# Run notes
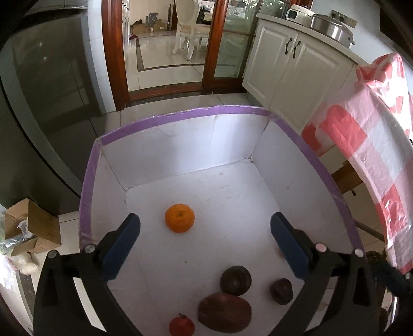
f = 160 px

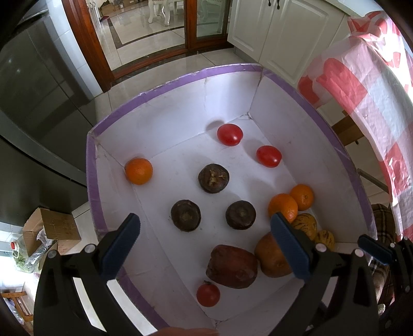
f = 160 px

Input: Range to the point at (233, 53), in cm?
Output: roughly 109.7 centimeters
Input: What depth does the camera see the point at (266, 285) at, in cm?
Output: roughly 18.1 centimeters
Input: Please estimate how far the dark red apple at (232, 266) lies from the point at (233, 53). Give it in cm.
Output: roughly 148.3 centimeters
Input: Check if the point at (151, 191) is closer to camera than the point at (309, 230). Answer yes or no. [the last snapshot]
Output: no
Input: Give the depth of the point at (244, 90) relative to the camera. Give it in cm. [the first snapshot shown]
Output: roughly 138.5 centimeters
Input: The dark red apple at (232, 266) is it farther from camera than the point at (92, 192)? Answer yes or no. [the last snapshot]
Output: yes
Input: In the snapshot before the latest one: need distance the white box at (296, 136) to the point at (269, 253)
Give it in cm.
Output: roughly 17.3 centimeters
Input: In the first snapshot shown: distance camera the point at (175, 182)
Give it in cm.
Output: roughly 25.2 centimeters
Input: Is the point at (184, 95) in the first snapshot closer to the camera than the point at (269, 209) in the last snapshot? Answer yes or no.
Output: no
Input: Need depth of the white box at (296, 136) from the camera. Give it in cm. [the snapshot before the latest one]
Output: roughly 18.8 centimeters
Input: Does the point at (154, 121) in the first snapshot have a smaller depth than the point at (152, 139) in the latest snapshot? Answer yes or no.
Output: yes
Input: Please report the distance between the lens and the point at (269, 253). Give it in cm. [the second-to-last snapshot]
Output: roughly 20.4 centimeters
